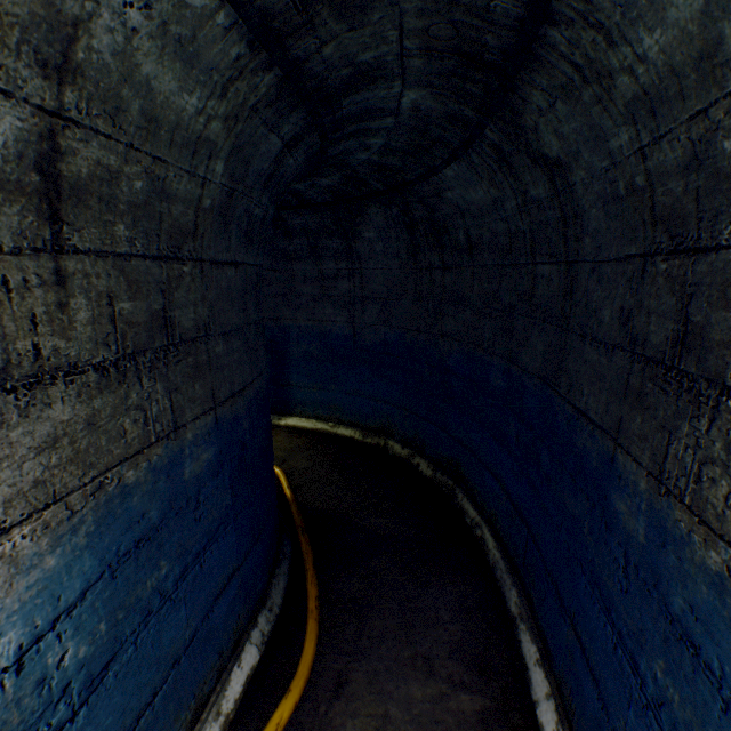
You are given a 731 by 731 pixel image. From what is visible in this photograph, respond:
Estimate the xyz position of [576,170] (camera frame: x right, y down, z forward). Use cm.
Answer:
(88, -81, 152)

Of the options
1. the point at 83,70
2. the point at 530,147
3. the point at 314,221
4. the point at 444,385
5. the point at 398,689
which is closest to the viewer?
the point at 83,70

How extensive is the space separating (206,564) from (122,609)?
492mm

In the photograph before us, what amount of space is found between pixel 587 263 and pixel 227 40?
5.21 ft

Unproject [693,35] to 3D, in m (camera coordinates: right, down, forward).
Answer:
(0.71, -0.71, 0.79)

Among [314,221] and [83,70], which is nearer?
[83,70]

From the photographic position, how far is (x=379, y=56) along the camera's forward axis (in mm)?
1489

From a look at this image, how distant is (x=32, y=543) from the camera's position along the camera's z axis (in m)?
0.96

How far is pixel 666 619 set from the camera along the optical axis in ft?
3.45

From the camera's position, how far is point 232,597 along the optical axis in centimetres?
198

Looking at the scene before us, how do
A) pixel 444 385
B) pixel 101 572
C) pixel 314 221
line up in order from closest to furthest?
1. pixel 101 572
2. pixel 444 385
3. pixel 314 221

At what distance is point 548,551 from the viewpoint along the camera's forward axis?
6.58 feet

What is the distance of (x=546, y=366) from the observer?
6.92ft

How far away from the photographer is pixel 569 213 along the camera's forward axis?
172 centimetres

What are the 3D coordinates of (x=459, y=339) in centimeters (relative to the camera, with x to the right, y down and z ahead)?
(89, -24, 344)

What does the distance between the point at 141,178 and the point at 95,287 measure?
1.25 ft

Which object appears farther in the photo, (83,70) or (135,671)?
(135,671)

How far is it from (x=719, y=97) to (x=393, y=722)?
270 cm

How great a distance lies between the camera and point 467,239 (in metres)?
3.08

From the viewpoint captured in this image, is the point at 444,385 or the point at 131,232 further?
the point at 444,385

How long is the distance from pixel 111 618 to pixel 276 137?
202 centimetres

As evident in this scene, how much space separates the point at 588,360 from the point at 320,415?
162 inches

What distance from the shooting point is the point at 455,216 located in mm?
3086
